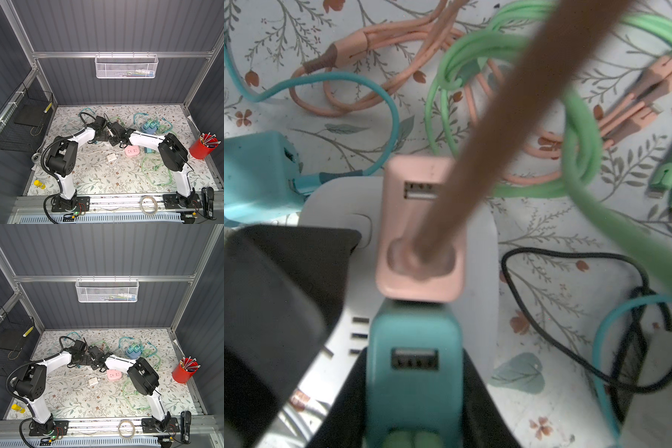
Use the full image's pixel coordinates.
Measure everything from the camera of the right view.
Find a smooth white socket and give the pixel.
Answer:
[480, 240]

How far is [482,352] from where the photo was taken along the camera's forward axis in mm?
113

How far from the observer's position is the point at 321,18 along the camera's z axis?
0.160 metres

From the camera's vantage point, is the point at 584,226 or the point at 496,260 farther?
the point at 584,226

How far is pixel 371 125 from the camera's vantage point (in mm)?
153

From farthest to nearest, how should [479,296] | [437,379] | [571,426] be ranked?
1. [571,426]
2. [479,296]
3. [437,379]

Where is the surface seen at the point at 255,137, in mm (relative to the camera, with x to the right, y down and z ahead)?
(-102, -43, 120)

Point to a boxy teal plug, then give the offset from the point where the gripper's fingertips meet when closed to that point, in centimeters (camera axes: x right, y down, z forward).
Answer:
(412, 338), offset (0.4, -2.0, -2.6)

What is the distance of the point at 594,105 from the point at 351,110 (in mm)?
154

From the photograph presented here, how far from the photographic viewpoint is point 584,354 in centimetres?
15.0

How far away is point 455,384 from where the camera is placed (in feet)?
0.227

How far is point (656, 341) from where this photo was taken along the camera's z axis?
0.465 feet

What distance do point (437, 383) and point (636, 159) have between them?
17.2cm

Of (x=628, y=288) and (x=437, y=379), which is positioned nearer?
(x=437, y=379)

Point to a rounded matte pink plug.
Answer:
(418, 217)

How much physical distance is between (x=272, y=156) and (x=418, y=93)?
0.094 meters

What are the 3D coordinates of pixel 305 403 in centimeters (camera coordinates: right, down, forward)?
(-7.8, 9.1, 12.9)

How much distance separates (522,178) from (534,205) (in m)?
0.016

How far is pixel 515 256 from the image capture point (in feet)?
0.501

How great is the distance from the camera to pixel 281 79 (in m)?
0.151
